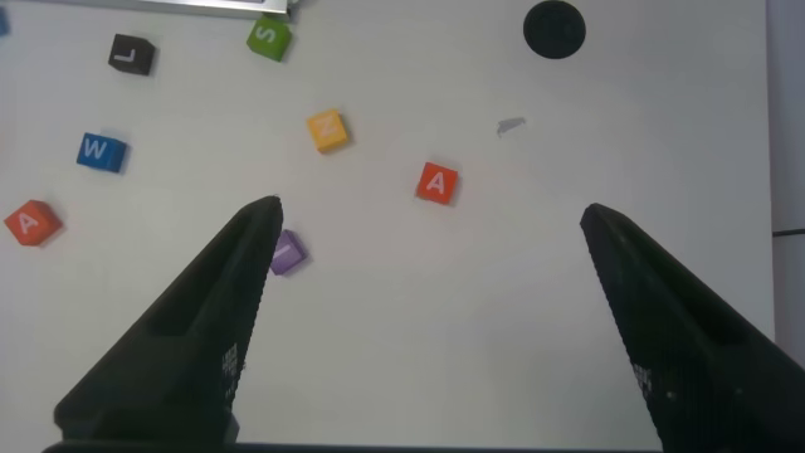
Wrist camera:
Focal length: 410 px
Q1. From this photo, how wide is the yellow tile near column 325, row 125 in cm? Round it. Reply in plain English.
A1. Probably around 3 cm.

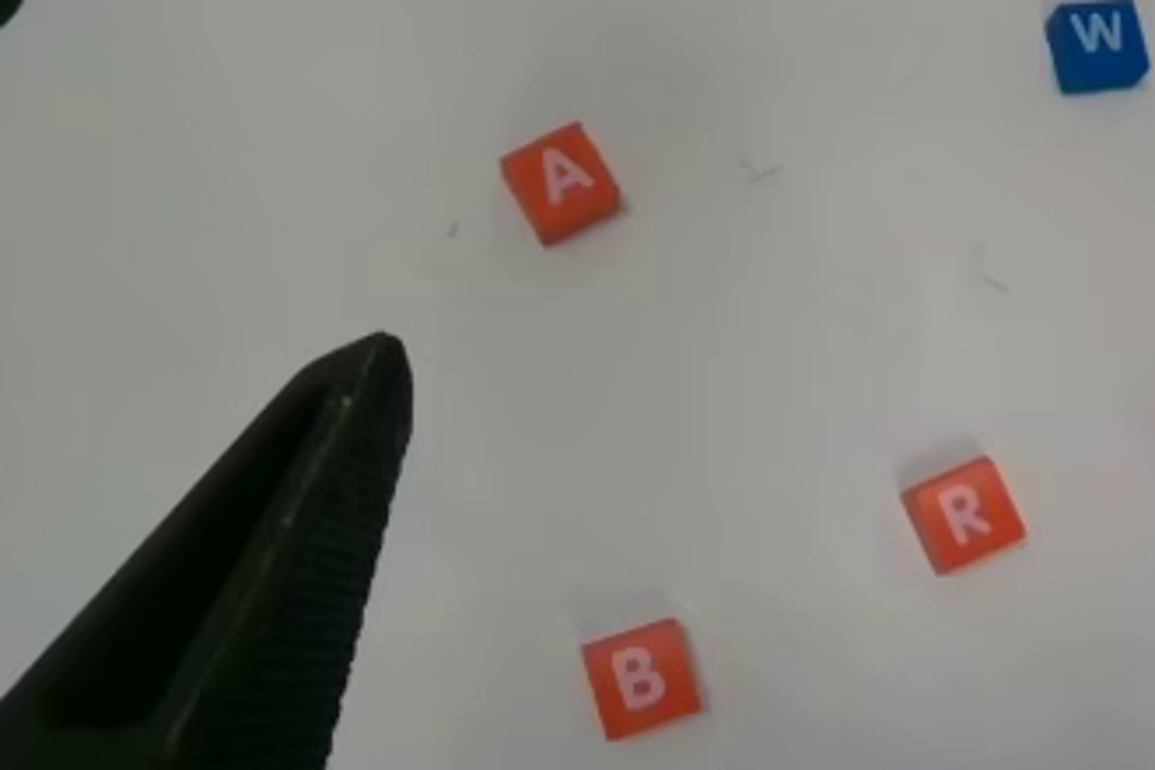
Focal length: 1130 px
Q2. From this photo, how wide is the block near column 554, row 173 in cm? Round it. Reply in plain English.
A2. Probably around 3 cm.

